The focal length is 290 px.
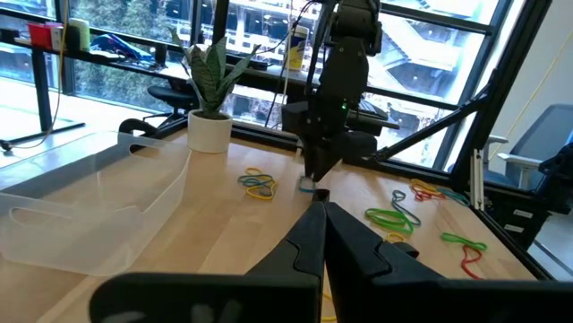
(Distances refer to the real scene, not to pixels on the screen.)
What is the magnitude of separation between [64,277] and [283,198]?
314 millimetres

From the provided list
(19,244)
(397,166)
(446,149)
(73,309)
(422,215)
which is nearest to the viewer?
(73,309)

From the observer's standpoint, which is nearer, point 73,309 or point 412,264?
point 412,264

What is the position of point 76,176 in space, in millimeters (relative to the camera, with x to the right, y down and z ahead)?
(-321, 17, 433)

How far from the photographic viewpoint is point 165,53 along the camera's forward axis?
2.23 metres

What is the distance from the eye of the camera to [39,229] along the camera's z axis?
258 mm

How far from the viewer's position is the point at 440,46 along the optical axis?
2486 millimetres

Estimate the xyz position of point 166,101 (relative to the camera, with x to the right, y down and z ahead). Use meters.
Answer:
(-1.004, -0.515, 2.357)

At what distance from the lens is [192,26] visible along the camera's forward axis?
2615 millimetres

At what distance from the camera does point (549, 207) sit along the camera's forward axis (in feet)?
2.39

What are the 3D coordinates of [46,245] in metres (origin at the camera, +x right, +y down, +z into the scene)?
(-0.226, 0.075, 0.267)

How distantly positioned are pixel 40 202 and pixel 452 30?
297.1 centimetres

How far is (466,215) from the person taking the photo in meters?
0.59

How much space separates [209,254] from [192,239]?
0.113 feet

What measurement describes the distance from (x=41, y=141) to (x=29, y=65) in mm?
1066

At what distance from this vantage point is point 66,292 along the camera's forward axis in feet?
0.85

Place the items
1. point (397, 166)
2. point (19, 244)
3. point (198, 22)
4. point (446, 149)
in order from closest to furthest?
point (19, 244) < point (397, 166) < point (446, 149) < point (198, 22)

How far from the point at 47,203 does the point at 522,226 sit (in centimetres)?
96.2

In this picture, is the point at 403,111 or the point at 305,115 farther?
the point at 403,111

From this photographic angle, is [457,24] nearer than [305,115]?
No

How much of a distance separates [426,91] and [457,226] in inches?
94.36

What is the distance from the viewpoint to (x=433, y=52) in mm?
2503

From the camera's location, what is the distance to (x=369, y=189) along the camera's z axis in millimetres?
625
